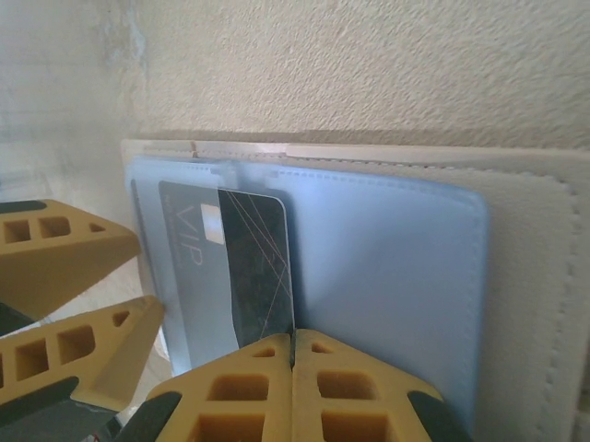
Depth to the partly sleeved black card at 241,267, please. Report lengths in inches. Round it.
4 in
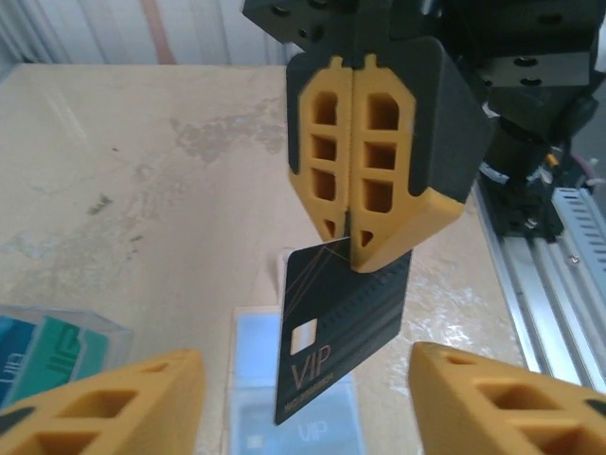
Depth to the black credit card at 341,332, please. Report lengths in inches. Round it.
5 in
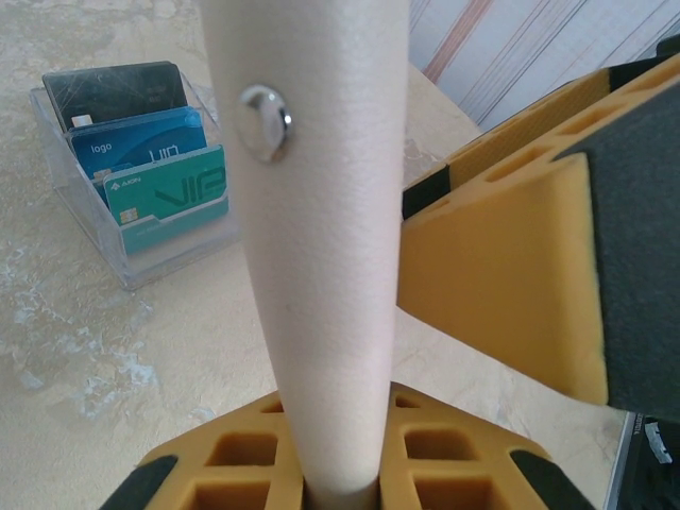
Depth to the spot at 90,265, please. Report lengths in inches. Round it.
11 in
